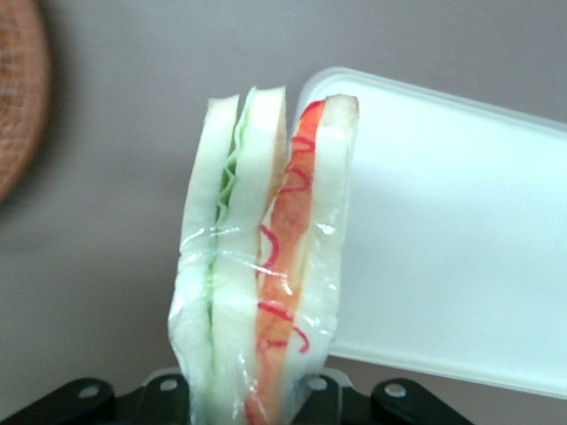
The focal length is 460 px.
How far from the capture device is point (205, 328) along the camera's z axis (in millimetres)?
116

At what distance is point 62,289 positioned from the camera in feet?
1.425

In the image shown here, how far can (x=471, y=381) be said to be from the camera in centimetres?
47.7

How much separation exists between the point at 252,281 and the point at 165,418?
37mm

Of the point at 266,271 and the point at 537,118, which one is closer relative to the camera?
the point at 266,271

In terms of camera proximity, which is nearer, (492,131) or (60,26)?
(60,26)

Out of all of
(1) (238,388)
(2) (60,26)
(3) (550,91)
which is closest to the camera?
(1) (238,388)

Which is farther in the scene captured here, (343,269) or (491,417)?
(491,417)

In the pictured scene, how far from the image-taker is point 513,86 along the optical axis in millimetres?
396

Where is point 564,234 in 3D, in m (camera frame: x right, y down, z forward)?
(0.272, 0.022, 0.434)

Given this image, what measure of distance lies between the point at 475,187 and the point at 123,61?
13.05 inches

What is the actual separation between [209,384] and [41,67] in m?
0.304

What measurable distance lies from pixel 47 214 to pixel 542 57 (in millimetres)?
464

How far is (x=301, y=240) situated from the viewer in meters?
0.125

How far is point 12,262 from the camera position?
1.394 feet

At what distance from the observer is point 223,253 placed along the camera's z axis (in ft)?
0.412

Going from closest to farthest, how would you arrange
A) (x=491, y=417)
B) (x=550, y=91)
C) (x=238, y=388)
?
(x=238, y=388)
(x=550, y=91)
(x=491, y=417)

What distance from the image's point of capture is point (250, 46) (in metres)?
0.381

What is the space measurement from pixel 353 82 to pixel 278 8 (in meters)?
0.088

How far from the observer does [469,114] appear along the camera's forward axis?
1.314 ft

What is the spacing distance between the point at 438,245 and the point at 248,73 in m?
0.238

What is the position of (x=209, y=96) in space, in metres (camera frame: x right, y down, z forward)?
(-0.064, -0.100, 0.390)

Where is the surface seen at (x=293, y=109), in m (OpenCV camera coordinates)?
(0.009, -0.090, 0.395)
